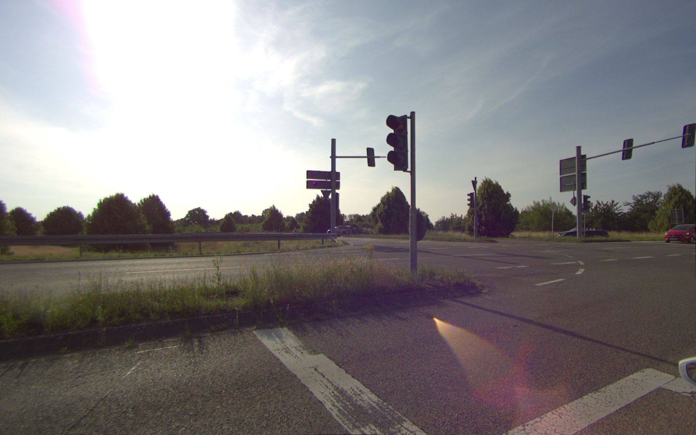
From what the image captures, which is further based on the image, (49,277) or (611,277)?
(611,277)

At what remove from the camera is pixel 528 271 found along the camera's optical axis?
402 inches

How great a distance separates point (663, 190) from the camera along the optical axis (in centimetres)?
5438

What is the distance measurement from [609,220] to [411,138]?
74702mm

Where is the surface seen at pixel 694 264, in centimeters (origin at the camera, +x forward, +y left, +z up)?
(1251, -1207, -148)

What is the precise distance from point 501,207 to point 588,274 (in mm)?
37453

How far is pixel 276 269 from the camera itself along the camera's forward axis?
597 cm

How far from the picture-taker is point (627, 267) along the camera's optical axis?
1133 centimetres

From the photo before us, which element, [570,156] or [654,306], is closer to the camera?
[654,306]

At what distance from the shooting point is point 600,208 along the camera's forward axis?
68180 mm

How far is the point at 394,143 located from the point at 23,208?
10013 cm

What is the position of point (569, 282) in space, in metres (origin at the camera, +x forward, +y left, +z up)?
(8.37, -5.14, -1.40)

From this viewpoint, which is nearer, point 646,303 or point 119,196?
point 646,303

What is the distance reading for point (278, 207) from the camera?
76.9 metres

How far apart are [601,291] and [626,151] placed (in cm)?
2407

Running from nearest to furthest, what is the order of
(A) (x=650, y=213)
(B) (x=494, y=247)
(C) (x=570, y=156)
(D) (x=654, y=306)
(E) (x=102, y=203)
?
(D) (x=654, y=306), (B) (x=494, y=247), (C) (x=570, y=156), (E) (x=102, y=203), (A) (x=650, y=213)

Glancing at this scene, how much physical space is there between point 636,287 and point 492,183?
40976mm

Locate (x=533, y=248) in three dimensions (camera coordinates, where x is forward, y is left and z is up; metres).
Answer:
(18.23, -9.34, -1.39)

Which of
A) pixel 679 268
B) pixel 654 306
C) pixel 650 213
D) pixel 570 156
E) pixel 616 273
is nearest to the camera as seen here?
pixel 654 306

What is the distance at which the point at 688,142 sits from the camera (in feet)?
73.3

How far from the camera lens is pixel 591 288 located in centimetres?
785

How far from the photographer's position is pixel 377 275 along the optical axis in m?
6.98

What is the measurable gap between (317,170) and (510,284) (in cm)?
1951
